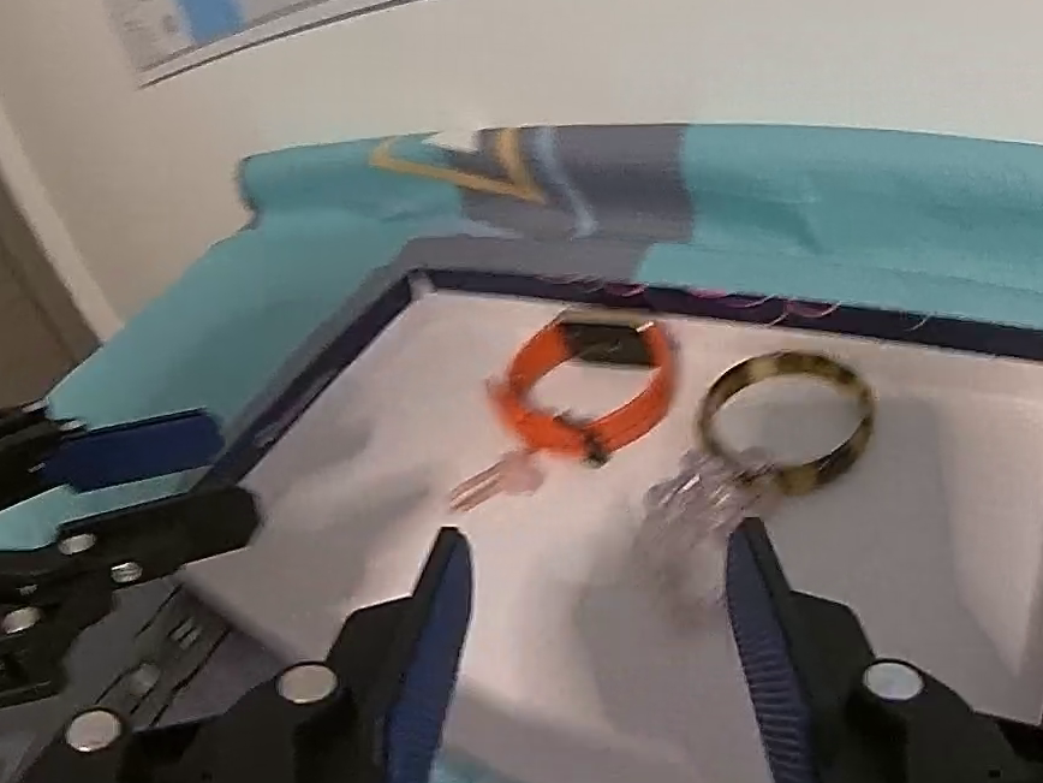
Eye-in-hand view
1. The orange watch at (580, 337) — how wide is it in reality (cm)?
approximately 6.7 centimetres
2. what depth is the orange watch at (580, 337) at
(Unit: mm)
approximately 295 millimetres
